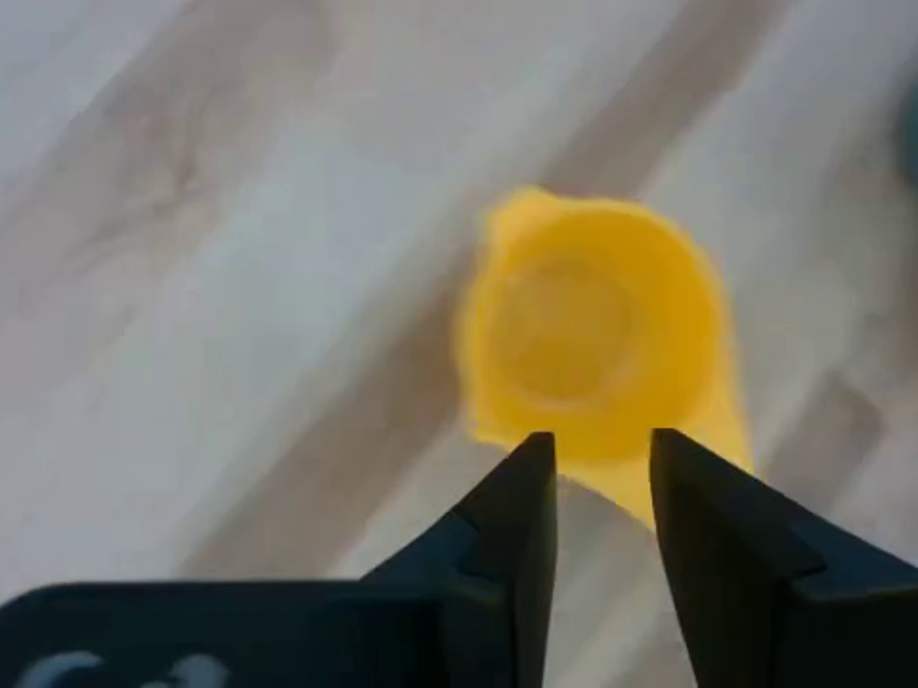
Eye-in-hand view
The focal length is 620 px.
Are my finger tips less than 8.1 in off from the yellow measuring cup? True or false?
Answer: True
